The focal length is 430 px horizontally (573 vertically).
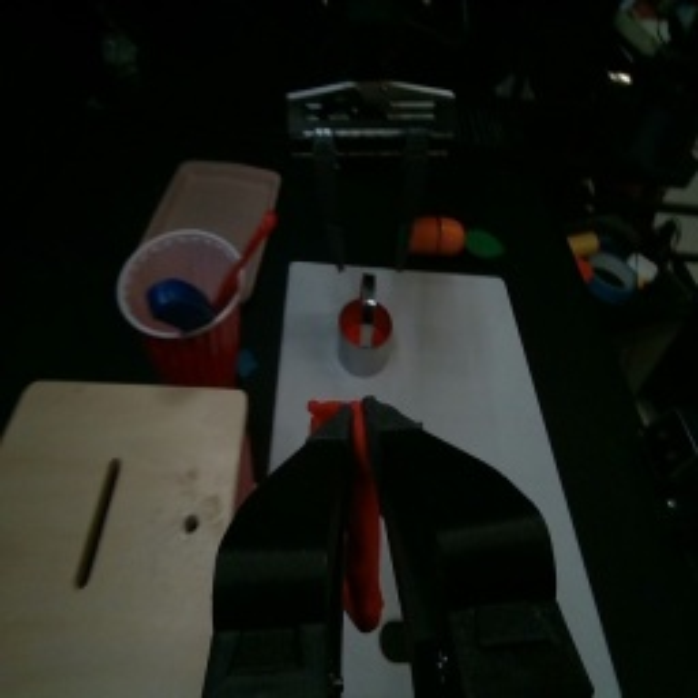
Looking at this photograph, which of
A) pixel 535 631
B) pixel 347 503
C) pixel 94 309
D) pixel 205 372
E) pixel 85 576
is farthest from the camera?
pixel 94 309

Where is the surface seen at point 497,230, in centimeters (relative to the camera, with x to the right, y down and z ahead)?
(18.9, -12.1, 55.0)

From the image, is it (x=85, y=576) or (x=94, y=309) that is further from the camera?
(x=94, y=309)

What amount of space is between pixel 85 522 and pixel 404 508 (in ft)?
0.656

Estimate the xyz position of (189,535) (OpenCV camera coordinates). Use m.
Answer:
(-0.085, 0.071, 0.221)

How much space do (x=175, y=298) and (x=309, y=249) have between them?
27.1cm

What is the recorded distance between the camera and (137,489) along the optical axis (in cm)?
23.1

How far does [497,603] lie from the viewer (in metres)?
0.071

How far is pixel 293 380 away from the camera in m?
0.406

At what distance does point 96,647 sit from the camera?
7.64 inches

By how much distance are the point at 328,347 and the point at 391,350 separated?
2.47 inches

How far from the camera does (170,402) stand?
259 millimetres

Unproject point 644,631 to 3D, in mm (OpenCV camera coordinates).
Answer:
(218, 154, 314)

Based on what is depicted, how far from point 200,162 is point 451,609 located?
0.586 m

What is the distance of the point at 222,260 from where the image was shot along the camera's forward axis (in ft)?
1.087

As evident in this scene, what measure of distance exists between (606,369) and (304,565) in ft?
1.524

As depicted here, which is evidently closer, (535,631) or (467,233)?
(535,631)

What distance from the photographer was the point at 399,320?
0.454m

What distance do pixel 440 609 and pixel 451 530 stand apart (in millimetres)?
11

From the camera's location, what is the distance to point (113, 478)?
9.30 inches

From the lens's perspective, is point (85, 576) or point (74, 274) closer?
point (85, 576)

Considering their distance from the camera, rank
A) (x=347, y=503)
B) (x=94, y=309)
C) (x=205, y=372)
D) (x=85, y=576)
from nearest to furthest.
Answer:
(x=347, y=503), (x=85, y=576), (x=205, y=372), (x=94, y=309)

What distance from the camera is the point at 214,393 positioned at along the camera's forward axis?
10.40 inches
